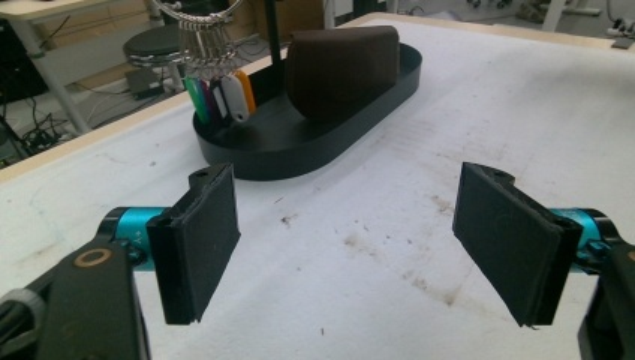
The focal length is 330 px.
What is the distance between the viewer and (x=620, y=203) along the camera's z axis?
0.749ft

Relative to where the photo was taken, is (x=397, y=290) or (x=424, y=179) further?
(x=424, y=179)

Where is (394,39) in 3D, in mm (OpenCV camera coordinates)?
(72, -132, 305)

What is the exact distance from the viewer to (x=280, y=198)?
0.256 meters

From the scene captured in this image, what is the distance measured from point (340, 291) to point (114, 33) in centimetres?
181.7

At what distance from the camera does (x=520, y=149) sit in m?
0.284

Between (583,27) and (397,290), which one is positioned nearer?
(397,290)

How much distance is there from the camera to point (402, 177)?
0.266 m

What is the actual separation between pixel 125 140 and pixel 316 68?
0.722 feet

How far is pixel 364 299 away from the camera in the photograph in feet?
0.613

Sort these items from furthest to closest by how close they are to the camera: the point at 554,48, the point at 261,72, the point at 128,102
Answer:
the point at 128,102
the point at 554,48
the point at 261,72

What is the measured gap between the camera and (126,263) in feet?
0.203

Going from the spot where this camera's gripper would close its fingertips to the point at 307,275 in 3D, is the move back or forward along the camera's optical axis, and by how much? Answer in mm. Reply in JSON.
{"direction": "forward", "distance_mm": 88}

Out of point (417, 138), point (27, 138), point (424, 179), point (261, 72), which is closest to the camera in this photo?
point (424, 179)

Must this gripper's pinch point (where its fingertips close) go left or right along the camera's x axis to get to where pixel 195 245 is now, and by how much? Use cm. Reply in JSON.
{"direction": "left", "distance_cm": 3.9}

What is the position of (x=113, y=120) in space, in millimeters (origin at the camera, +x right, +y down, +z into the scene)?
(-1101, -319, 1737)

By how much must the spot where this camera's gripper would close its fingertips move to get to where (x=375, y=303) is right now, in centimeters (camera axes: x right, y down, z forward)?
(2.3, 6.3, 7.1)

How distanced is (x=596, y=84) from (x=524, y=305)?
1.362ft

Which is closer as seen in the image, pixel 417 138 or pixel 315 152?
pixel 315 152

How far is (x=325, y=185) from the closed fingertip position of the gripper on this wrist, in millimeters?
152

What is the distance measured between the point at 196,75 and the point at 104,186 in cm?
12.8

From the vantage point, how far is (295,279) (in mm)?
200

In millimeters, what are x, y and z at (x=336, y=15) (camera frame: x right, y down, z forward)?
(123, -1098, 2167)

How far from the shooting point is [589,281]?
18.5cm

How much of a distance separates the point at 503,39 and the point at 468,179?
1.666ft

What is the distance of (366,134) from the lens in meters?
0.319

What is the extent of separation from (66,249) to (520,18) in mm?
3209
